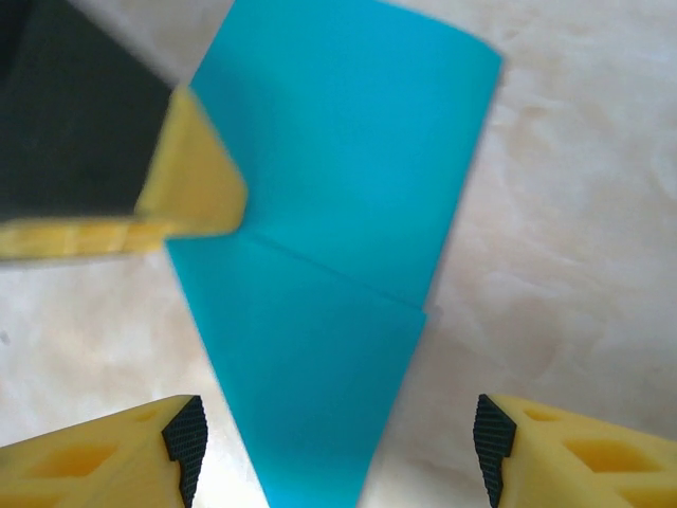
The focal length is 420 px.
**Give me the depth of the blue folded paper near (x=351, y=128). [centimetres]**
15.2

